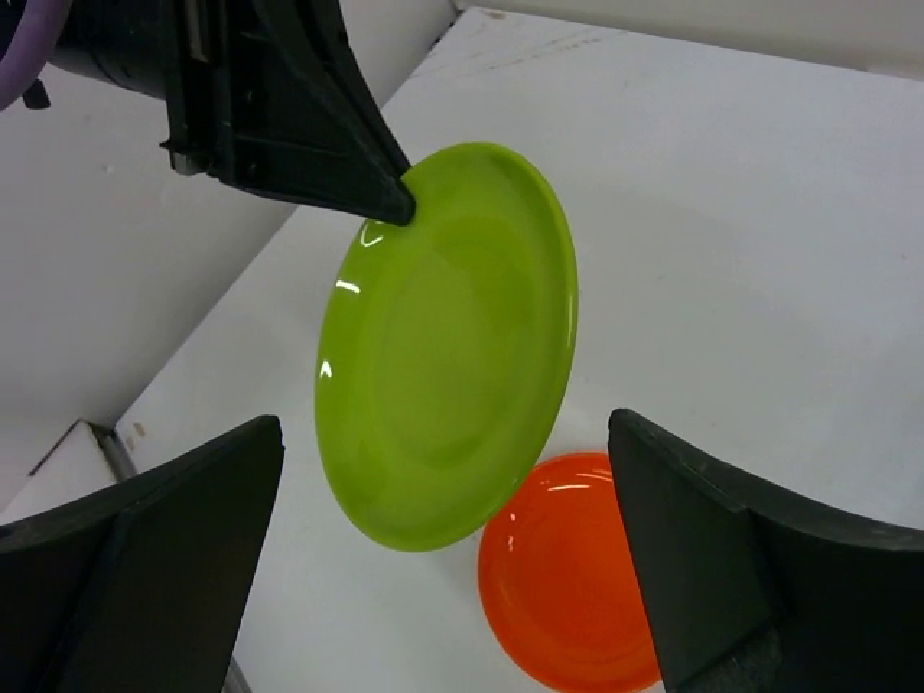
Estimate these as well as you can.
hand lateral shift for the orange plate near <556, 573>: 6.8 centimetres right.
fingers to the green plate near <448, 342> forward along the gripper's axis: 5.8 centimetres.
remaining stroke from the gripper tips to the orange plate near <556, 573>: 5.0 centimetres.
